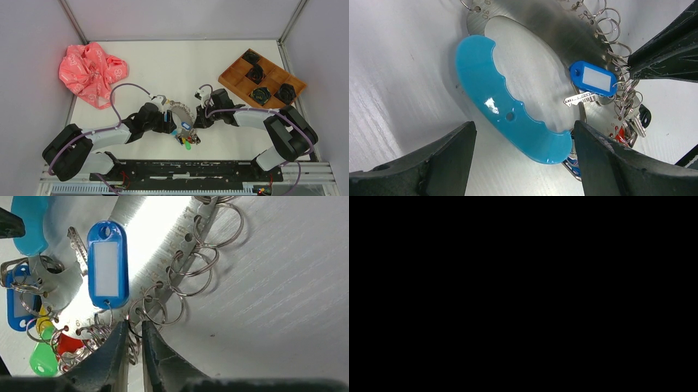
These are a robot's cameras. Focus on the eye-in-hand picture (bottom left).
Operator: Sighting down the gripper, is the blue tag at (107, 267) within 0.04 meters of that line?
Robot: yes
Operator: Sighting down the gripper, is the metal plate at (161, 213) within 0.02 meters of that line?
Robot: no
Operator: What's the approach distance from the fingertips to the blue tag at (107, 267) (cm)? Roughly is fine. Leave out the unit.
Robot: 3
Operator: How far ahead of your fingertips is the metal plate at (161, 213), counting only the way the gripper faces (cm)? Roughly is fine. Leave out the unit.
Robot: 4
